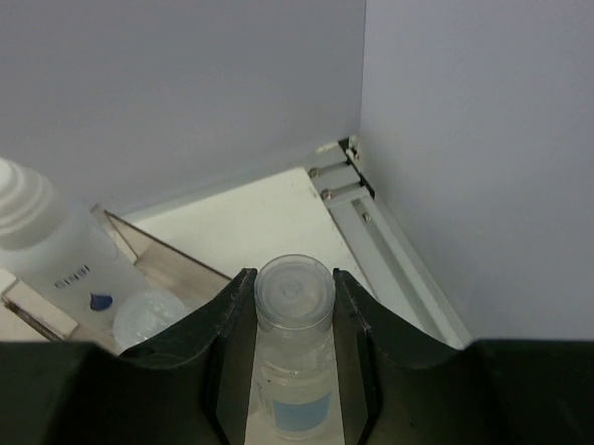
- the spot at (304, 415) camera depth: 6.3 in
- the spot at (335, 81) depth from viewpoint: 13.3 in
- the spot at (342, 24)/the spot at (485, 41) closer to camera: The spot at (485, 41)
